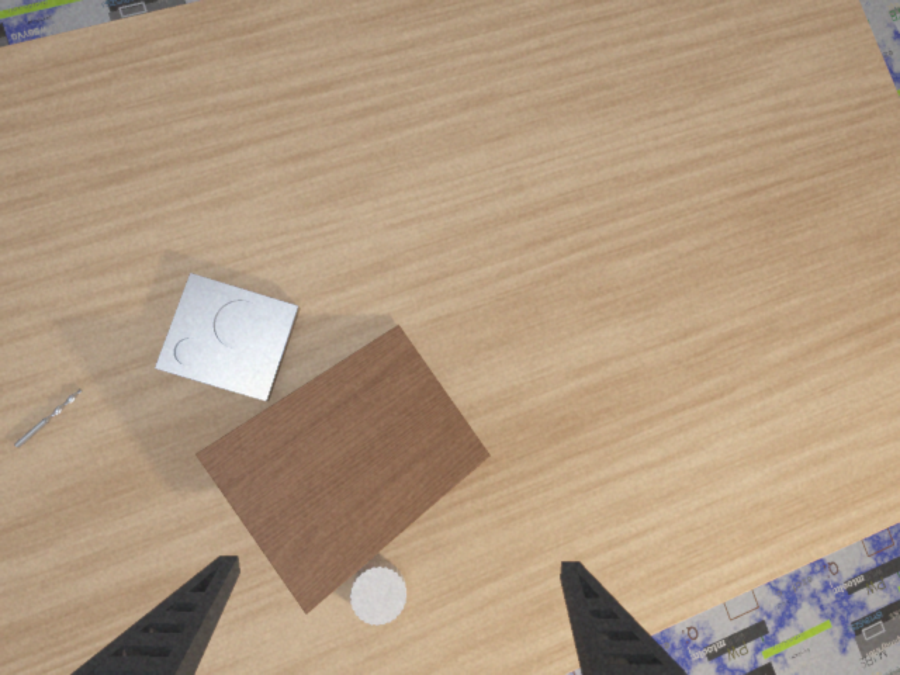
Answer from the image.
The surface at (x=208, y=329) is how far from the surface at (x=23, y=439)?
13.8 cm
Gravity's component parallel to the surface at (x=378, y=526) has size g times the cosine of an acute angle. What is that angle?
72°
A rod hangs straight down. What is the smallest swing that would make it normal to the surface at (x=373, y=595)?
0°
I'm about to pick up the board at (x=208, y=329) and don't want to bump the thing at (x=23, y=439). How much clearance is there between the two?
5.1 cm
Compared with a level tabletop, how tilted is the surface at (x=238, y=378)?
0°
